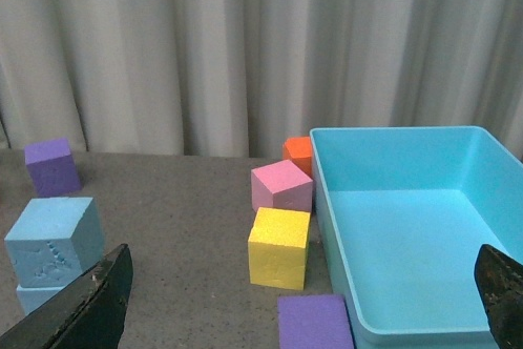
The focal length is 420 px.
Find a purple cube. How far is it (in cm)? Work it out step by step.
Position in the image: (315, 342)
Endpoints: (279, 348), (352, 345)
Apparent size = sqrt((352 - 279)^2 + (348 - 345)^2) = 73 px
Real size ≈ 5.8 cm
Depth = focal length * real size / apparent size = 420 * 5.8 / 73 = 33.4 cm
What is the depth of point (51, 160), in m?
0.58
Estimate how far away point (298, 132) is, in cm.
69.3
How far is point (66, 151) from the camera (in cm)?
60.0
